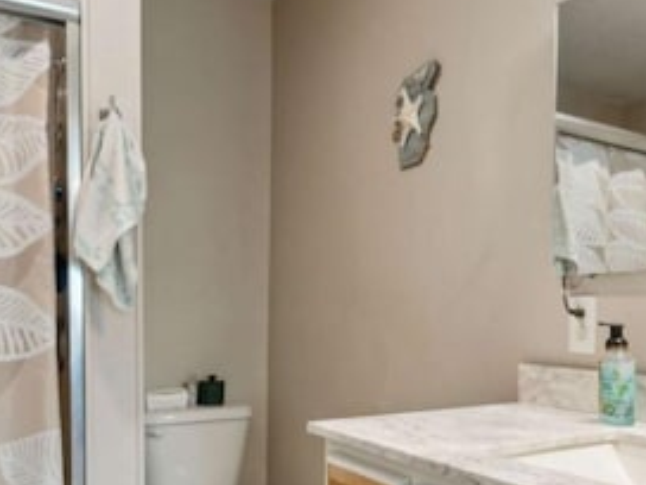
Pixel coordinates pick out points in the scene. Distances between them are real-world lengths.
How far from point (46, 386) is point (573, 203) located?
130 cm

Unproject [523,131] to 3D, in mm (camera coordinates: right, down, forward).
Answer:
(500, -270, 1742)

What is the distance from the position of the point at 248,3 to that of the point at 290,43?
297mm

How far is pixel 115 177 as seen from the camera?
1.87 metres

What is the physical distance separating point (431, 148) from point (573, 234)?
0.63 meters

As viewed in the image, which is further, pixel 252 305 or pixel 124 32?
pixel 252 305

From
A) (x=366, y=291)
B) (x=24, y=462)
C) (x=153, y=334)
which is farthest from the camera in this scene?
(x=153, y=334)

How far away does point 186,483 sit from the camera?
102 inches

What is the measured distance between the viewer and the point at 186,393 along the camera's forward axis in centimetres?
274

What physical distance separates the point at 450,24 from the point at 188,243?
1.40 m

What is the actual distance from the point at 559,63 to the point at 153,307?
1843mm

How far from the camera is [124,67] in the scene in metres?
1.97

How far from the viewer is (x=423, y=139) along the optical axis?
83.2 inches

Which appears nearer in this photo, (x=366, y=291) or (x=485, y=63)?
(x=485, y=63)

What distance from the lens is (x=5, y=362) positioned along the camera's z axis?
69.2 inches

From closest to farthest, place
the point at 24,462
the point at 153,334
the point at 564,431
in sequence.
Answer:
the point at 564,431, the point at 24,462, the point at 153,334

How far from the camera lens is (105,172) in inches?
73.6

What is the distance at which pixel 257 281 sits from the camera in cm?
308

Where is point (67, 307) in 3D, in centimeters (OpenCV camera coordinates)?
(-62, 17, 191)

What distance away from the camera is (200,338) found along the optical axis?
2.93 m

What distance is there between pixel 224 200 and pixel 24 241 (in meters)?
1.28

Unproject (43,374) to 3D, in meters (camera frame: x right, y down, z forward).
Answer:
(-0.64, 0.32, 1.78)
